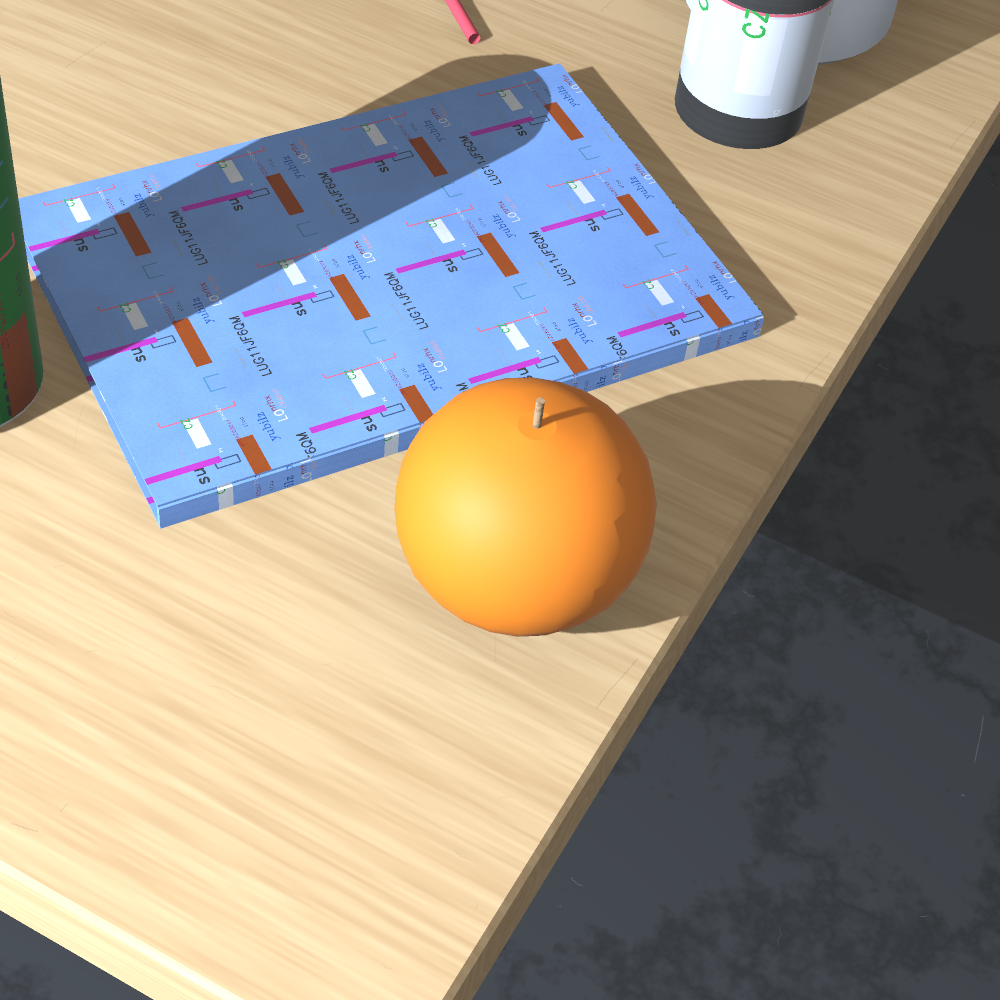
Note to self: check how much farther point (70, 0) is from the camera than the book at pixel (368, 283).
It's 106 mm deeper.

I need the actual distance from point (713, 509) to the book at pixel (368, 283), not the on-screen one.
Estimated: 145 mm.

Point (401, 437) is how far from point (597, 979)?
About 834 mm, straight-line.

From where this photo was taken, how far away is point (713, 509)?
That's 613 mm.

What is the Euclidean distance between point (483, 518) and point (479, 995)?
Straight line: 887 mm.

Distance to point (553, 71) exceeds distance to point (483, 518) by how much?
Roughly 214 mm farther from the camera.

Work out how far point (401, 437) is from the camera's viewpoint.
Somewhere near 613 mm.

